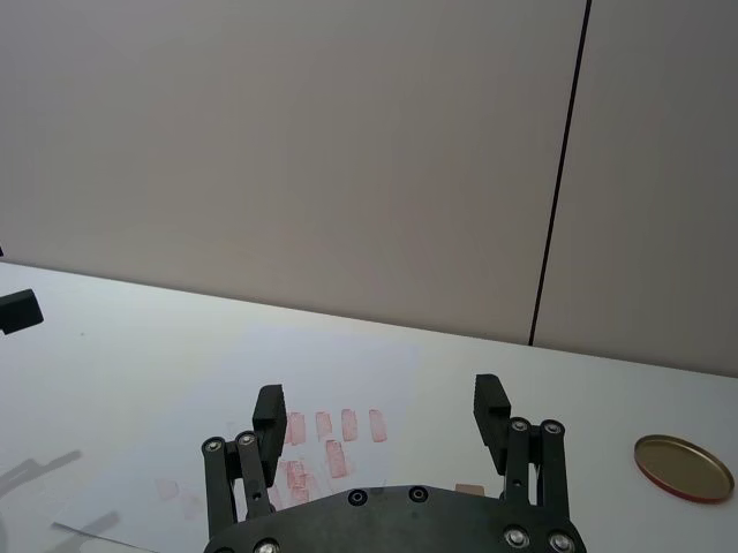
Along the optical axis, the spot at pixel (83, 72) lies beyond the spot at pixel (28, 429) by 172 millimeters.
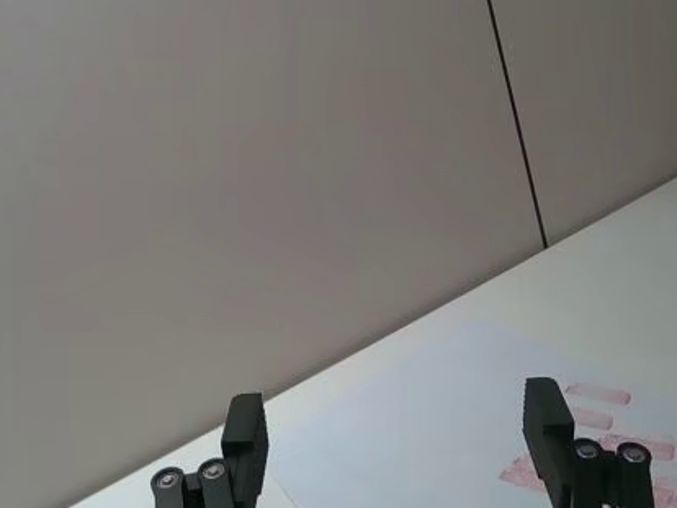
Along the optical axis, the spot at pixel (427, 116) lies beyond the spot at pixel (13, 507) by 71 millimeters.
